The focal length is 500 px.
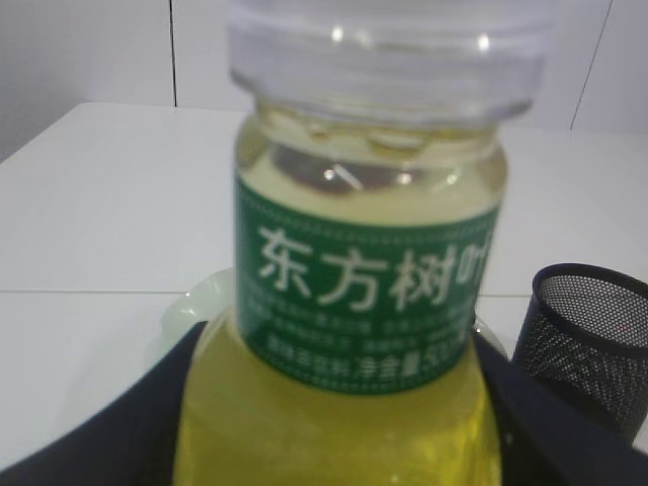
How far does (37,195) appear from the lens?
58.1 centimetres

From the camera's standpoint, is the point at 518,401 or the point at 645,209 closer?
the point at 518,401

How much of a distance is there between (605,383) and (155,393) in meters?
0.27

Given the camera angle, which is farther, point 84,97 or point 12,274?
point 84,97

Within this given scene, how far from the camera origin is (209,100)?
931 mm

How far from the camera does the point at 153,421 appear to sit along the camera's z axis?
0.08m

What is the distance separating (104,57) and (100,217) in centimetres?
45.7

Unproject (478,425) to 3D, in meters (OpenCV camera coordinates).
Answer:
(0.027, 0.035, 0.087)

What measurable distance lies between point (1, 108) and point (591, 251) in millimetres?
979

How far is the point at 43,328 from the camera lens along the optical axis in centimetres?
38.4

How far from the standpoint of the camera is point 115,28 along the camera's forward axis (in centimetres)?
85.3

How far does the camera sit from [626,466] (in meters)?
0.07

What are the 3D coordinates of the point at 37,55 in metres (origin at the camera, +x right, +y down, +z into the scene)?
(-0.494, -0.296, 0.868)

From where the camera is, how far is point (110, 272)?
0.46 m

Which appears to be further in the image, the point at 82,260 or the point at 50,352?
the point at 82,260

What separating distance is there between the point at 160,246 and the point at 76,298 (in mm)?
101

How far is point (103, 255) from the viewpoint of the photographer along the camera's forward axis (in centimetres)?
48.0

